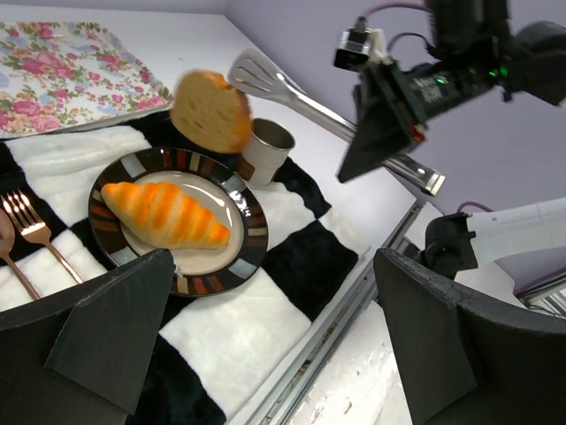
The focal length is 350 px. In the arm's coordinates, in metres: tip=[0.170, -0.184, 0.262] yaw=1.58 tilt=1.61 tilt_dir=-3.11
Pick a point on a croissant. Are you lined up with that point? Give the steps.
Croissant: at (164, 217)
Where the gripper would land if lowered straight down: (153, 395)
Gap right in the picture ≈ -0.037 m (measured in the arm's xy plane; from this camera angle, the point appears right of the landing spot)
Gap up in the picture ≈ 0.166 m
Picture right, in the arm's axes = (cos(yaw), sin(yaw)) = (cos(1.58), sin(1.58)) = (-0.009, 1.000)
Picture up, in the arm's axes = (-sin(yaw), cos(yaw)) = (-1.000, -0.009)
Move = gap right × picture right + gap up × picture up = -0.037 × (-0.009, 1.000) + 0.166 × (-1.000, -0.009) = (-0.166, -0.038) m
Goal = tip + move = (0.170, -0.184) + (-0.166, -0.038) = (0.004, -0.222) m
Distance to move = √((-0.166)² + (-0.038)²) = 0.170 m
Lined up (within 0.02 m)? 0.170 ≥ 0.02, so no
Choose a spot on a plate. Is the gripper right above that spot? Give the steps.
Plate: at (207, 272)
Where the gripper would land if lowered straight down: (153, 395)
Gap right in the picture ≈ 0.030 m
Gap up in the picture ≈ 0.140 m
Picture right, in the arm's axes = (cos(yaw), sin(yaw)) = (cos(1.58), sin(1.58)) = (-0.009, 1.000)
Picture up, in the arm's axes = (-sin(yaw), cos(yaw)) = (-1.000, -0.009)
Move = gap right × picture right + gap up × picture up = 0.030 × (-0.009, 1.000) + 0.140 × (-1.000, -0.009) = (-0.140, 0.029) m
Goal = tip + move = (0.170, -0.184) + (-0.140, 0.029) = (0.030, -0.155) m
Distance to move = √((-0.140)² + 0.029²) = 0.143 m
Lined up (within 0.02 m)? 0.143 ≥ 0.02, so no
